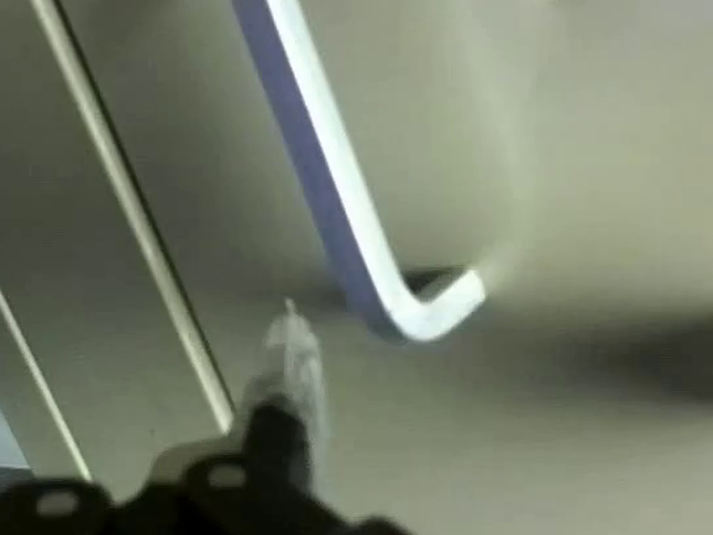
how far between the silver handle at (325, 130) and the spot at pixel (519, 135)
Write numbers in words.
Four centimetres

Which is the more faraway one, the spot at pixel (298, 432) or the spot at pixel (669, 391)?
The spot at pixel (669, 391)

which one closer to camera, the spot at pixel (102, 323) or the spot at pixel (406, 258)?
The spot at pixel (406, 258)

What depth does the camera see the silver handle at (325, 130) at? Write numbers in words.
Eighteen centimetres

Camera-to-spot at pixel (638, 230) range? Write numbers in words.
Eighteen centimetres

Distance, the spot at pixel (638, 230) to the spot at pixel (388, 84)? Write numbers in words.
Six centimetres

How much distance separates the camera from the spot at pixel (388, 84)? Write numbers in words.
Twenty centimetres

Checking: how far is the spot at pixel (519, 135) from my camera right now? Write numbers in words.
Nineteen centimetres

